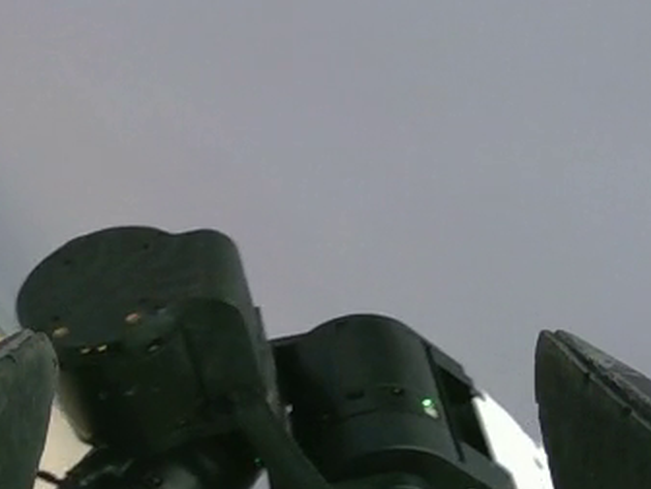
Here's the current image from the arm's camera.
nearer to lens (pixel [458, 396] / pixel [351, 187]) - Pixel [458, 396]
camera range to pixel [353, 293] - 770 millimetres
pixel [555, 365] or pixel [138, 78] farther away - Pixel [138, 78]
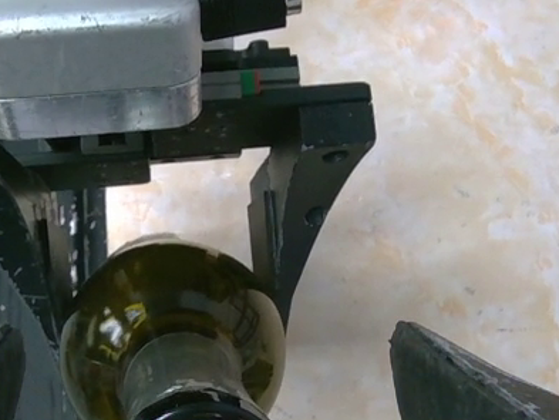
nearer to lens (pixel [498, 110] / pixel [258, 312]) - Pixel [258, 312]
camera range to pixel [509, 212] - 377 millimetres
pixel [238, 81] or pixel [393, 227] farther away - Pixel [393, 227]
